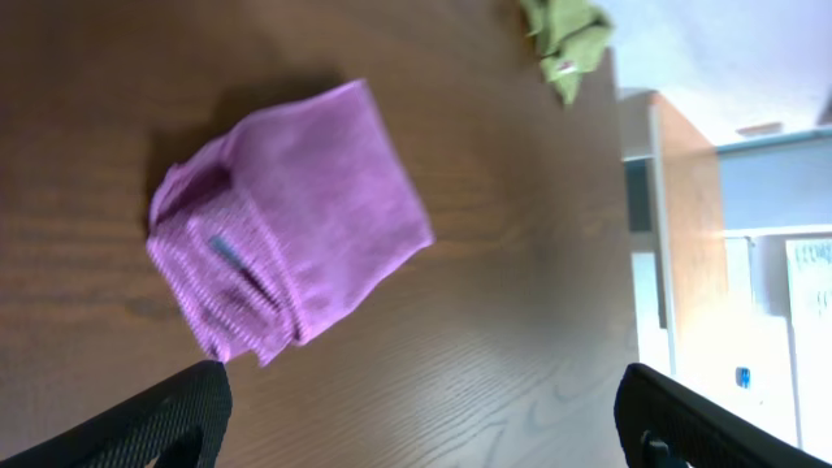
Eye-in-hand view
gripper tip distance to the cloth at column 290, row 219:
13.8 centimeters
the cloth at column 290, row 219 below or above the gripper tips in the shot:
above
